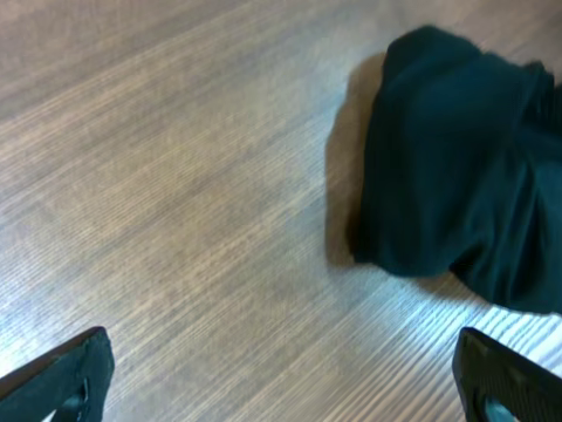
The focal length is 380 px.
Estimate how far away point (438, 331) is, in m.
0.30
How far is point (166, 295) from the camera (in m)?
0.24
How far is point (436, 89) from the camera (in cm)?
27.2
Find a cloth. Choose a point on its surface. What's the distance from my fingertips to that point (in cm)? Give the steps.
Where the fingertips would meet: pixel (282, 347), depth ≈ 9.5 cm
Cloth: pixel (471, 212), depth ≈ 25.8 cm
Forward = object depth - fingertip depth = 25.8 - 9.5 = 16.3 cm
Right of the fingertips ≈ 12.7 cm
Down from the fingertips ≈ -3.3 cm
Total distance = √(forward² + right² + down²) = √(16.3² + 12.7² + (-3.3)²) = 20.9 cm
